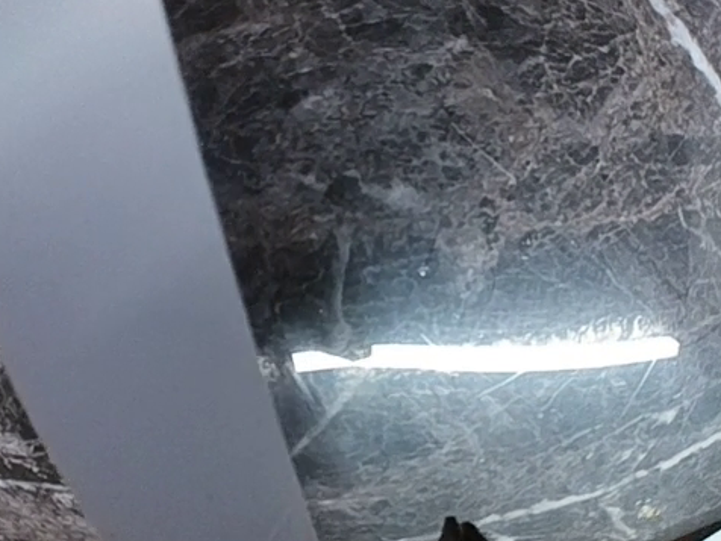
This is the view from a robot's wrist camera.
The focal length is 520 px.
How much farther into the scene does the point at column 402, row 475 lie than the point at column 421, row 176?
(A) 1.7 cm
(B) 1.0 cm
(C) 3.0 cm
(D) 5.1 cm
Answer:
C
In this picture, how far from the camera is the point at column 688, row 214?
(A) 12.7 cm
(B) 19.4 cm
Answer:
A
how far is it the point at column 650, row 34 to the point at column 679, row 476
(A) 28.0 cm
(B) 15.7 cm
Answer:
B
Which of the point at column 679, row 476 and the point at column 650, row 34 is at the greater distance from the camera?
(A) the point at column 679, row 476
(B) the point at column 650, row 34
Answer:
A
Please report the distance between the lens and the point at column 700, row 76.
(A) 7.7 cm
(B) 3.5 cm
(C) 5.2 cm
(D) 11.4 cm
Answer:
D
Report the depth value at the point at column 667, row 250.
(A) 8.1 cm
(B) 13.0 cm
(C) 20.8 cm
Answer:
B
Kindly provide the distance between the point at column 667, row 250 and the point at column 402, row 475.
(A) 3.5 cm
(B) 10.1 cm
(C) 17.1 cm
(D) 5.9 cm
Answer:
B
